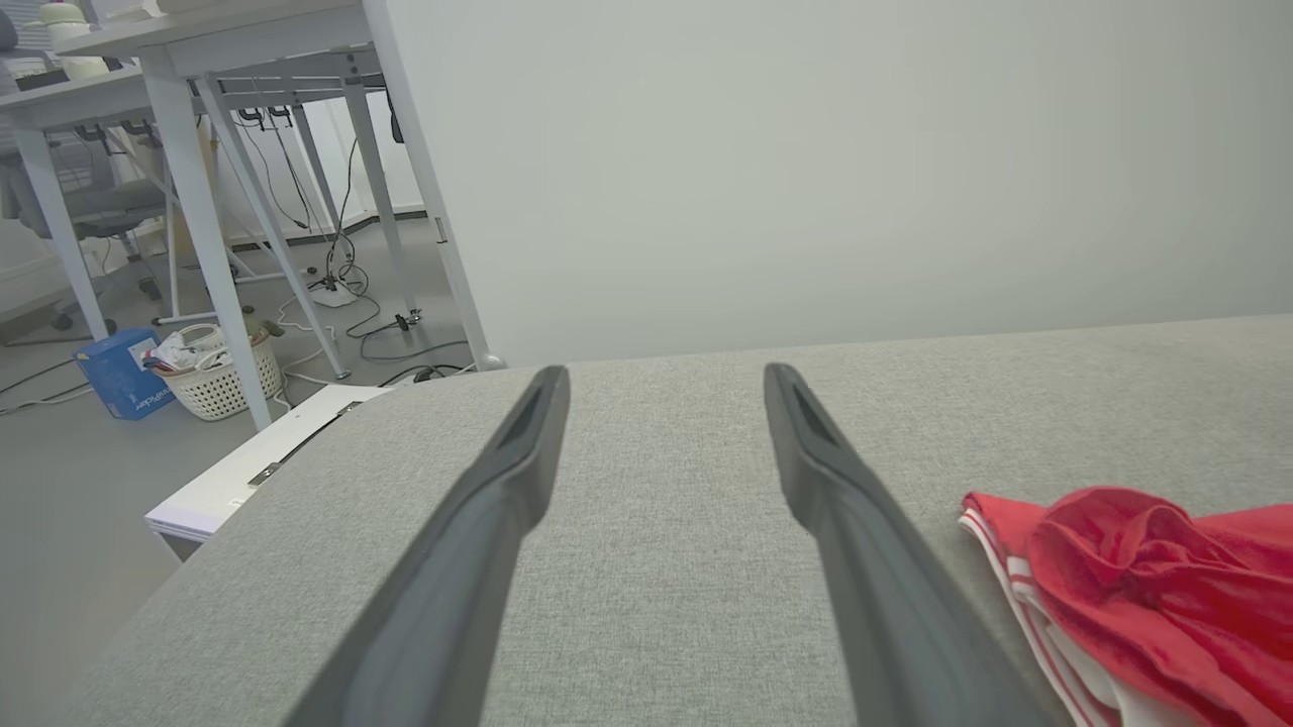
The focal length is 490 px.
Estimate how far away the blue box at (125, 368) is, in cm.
136.0
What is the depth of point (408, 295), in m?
1.656
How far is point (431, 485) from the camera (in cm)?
33.3
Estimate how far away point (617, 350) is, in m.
0.728
